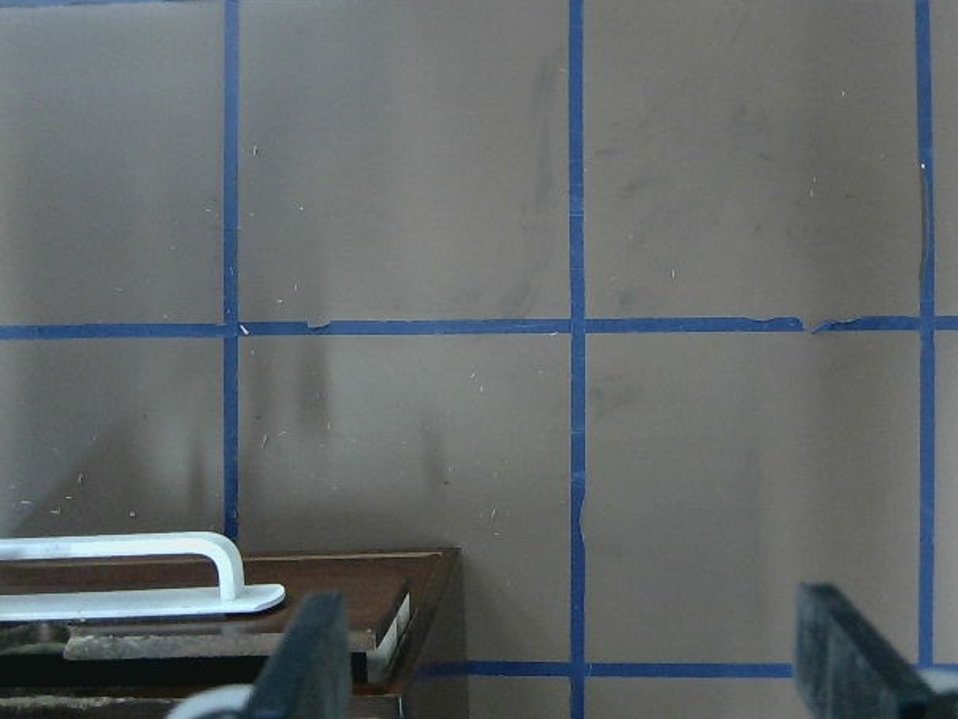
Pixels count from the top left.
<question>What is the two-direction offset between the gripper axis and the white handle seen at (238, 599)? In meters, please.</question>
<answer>Left 0.154 m, then down 0.097 m</answer>
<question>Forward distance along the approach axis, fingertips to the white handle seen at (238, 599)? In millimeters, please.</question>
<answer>207 mm</answer>
